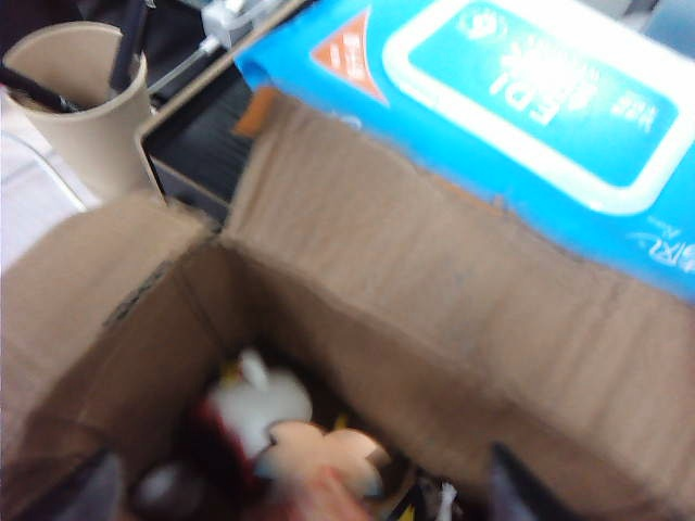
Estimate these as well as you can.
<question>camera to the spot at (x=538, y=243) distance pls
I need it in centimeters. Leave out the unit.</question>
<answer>16.1</answer>
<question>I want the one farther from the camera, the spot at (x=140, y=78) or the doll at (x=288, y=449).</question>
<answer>spot at (x=140, y=78)</answer>
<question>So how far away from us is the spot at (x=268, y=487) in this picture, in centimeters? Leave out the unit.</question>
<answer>21.5</answer>
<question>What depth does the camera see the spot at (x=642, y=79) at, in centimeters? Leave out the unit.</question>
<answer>19.5</answer>
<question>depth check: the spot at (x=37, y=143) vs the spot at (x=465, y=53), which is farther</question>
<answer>spot at (x=37, y=143)</answer>
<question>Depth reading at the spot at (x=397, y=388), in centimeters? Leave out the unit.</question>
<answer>19.5</answer>
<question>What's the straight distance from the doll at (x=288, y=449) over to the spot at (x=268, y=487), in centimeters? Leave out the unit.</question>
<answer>1.7</answer>
